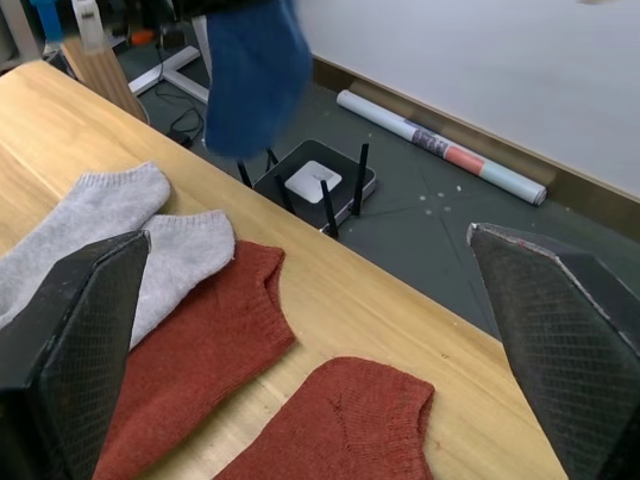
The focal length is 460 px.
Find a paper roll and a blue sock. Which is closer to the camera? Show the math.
Paper roll: at (437, 144), depth ~ 119.5 cm
Blue sock: at (251, 50), depth ~ 27.4 cm
Compare the depths: 27.4 < 119.5
Closer: blue sock
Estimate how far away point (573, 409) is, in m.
0.07
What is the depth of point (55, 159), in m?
0.44
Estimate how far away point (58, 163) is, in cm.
43.1
